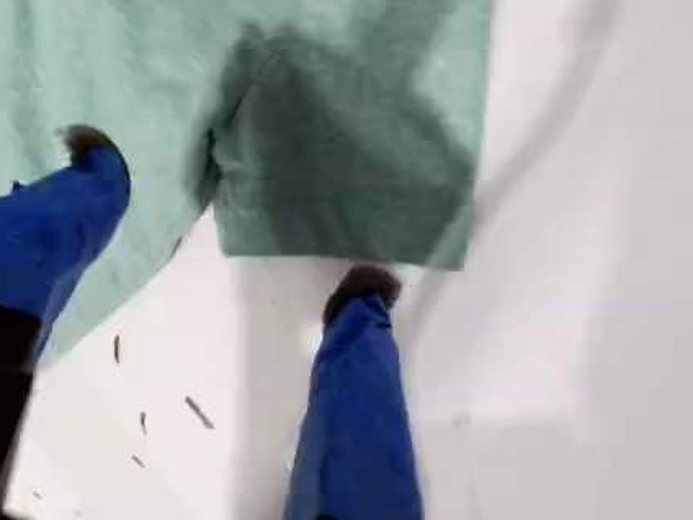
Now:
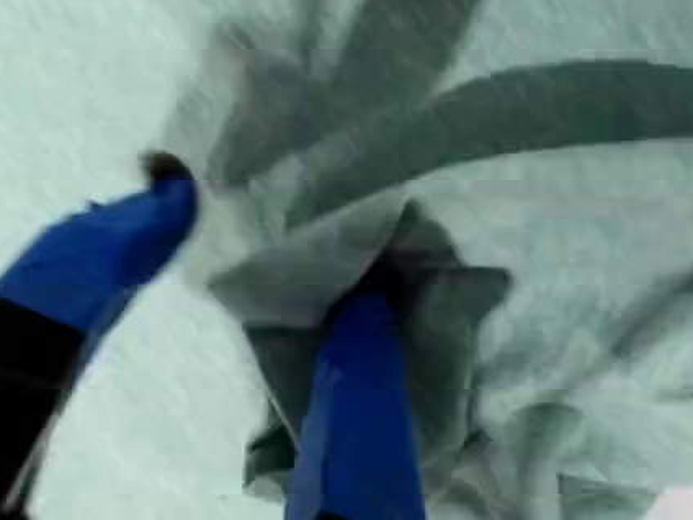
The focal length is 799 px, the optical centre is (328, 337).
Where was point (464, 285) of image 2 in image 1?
out of view
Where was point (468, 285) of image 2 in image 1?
out of view
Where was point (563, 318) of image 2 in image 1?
out of view
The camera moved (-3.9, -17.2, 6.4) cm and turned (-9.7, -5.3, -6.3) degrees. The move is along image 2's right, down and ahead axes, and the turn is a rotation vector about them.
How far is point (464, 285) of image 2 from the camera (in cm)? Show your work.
Match in image 1: out of view, so can't triangulate
Depth ~ 14.1 cm
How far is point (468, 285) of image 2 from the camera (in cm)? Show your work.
Match in image 1: out of view, so can't triangulate
Depth ~ 14.1 cm
